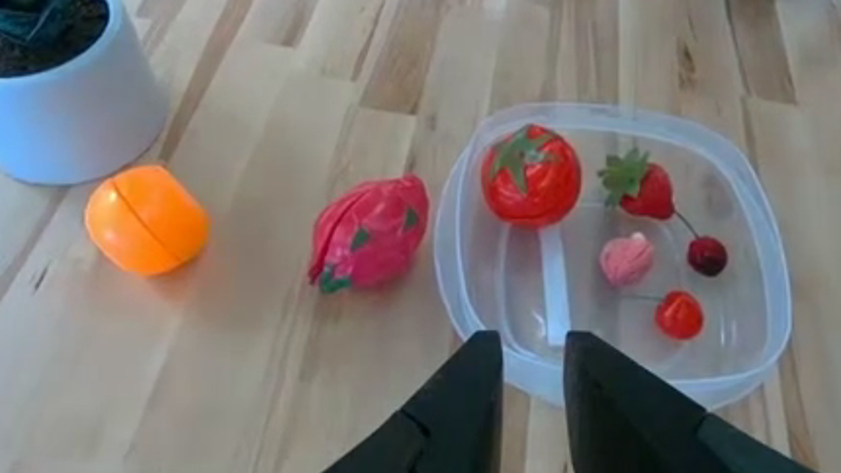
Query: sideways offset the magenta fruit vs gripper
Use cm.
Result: left 6.7
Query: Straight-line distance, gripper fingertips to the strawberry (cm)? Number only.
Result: 25.9
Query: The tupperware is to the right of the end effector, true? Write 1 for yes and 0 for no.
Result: 1
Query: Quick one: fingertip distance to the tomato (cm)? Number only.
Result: 20.3
